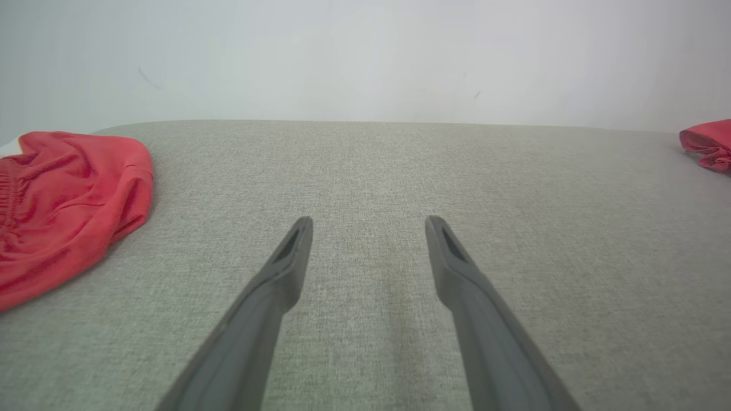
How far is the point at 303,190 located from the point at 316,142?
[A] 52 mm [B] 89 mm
B
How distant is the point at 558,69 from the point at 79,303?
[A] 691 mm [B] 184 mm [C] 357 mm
A
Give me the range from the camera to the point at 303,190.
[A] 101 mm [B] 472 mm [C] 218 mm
C
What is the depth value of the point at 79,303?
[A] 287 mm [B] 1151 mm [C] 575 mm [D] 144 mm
D
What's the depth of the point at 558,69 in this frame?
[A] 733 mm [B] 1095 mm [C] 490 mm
C
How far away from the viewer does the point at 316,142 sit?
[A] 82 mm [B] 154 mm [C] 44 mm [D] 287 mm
D
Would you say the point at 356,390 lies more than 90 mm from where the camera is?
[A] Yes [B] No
A
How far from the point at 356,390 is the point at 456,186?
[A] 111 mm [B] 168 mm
B
